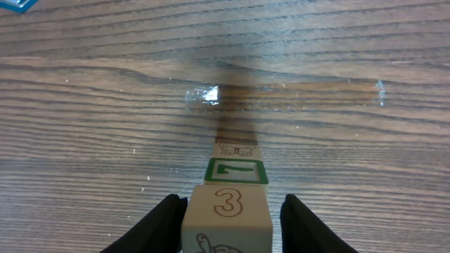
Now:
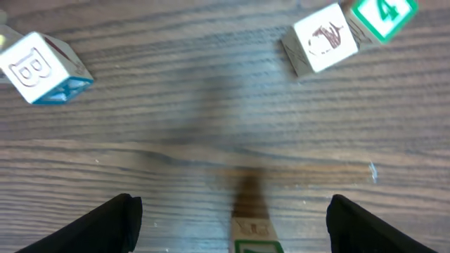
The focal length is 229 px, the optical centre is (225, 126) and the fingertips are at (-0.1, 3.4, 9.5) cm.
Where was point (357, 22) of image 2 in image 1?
out of view
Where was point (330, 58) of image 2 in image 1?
out of view
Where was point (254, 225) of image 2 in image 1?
[237, 148]
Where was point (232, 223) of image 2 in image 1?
[214, 148]
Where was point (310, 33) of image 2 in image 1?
out of view
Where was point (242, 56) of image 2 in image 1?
out of view
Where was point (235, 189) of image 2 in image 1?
[218, 111]
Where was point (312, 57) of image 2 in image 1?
out of view
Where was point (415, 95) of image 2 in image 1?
out of view
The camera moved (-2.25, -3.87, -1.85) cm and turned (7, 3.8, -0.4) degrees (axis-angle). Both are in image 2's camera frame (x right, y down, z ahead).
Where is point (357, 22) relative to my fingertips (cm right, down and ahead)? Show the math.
Same point in image 1: out of view, so can't triangulate
Depth ≈ 13.3 cm
Right of the camera ≈ 7.7 cm
Down from the camera ≈ -6.2 cm
From the fingertips = (right, down, depth) − fingertips = (7.7, -6.2, 13.3) − (-0.1, 3.4, 9.5) = (7.8, -9.6, 3.8) cm
Is that point where the fingertips would close? no
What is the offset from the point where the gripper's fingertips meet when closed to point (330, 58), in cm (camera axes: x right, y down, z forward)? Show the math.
Same point in image 1: out of view, so can't triangulate
Depth ≈ 13.3 cm
Right of the camera = (x − centre x) × depth ÷ focal length = (330 − 225) × 13.3 ÷ 229 = 6.1 cm
Down from the camera = (y − centre y) × depth ÷ focal length = (58 − 126) × 13.3 ÷ 229 = -3.9 cm
From the fingertips = (right, down, depth) − fingertips = (6.1, -3.9, 13.3) − (-0.1, 3.4, 9.5) = (6.2, -7.3, 3.8) cm
Is that point where the fingertips would close? no
